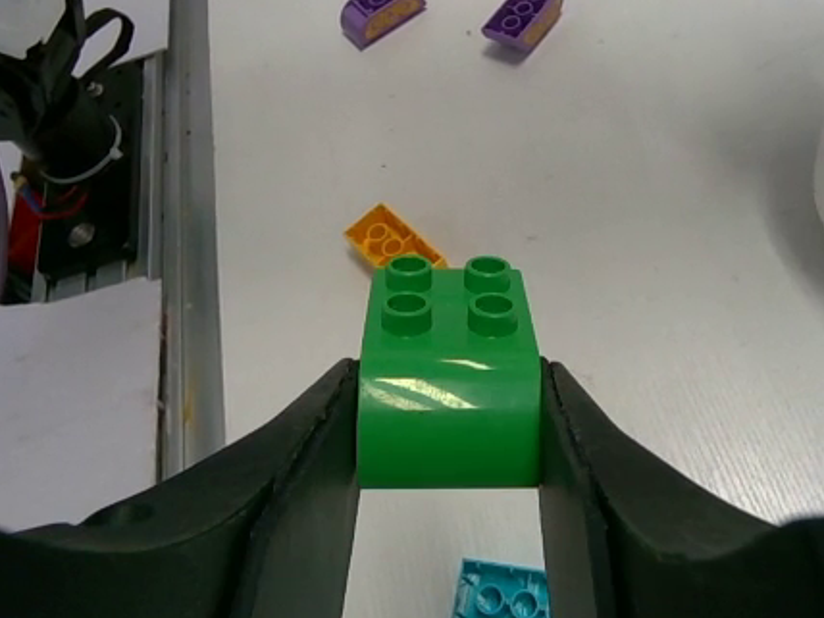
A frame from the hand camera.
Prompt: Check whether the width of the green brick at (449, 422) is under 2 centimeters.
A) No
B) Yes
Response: A

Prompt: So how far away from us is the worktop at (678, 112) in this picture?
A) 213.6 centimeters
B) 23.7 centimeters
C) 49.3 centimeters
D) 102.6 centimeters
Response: C

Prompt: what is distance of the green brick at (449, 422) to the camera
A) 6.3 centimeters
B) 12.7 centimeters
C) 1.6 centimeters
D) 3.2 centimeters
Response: B

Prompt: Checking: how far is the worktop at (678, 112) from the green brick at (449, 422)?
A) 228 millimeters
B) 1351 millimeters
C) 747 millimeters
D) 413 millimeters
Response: D

